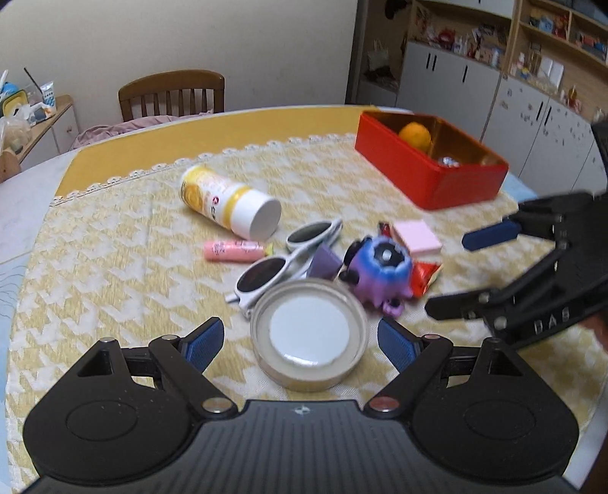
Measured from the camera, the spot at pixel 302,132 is eighteen inches away.
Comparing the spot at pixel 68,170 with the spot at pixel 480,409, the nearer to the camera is the spot at pixel 480,409.
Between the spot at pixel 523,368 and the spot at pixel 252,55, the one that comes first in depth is the spot at pixel 523,368.
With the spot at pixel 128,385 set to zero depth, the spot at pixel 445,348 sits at one inch.
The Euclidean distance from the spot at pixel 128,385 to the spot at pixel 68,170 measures nineteen inches.
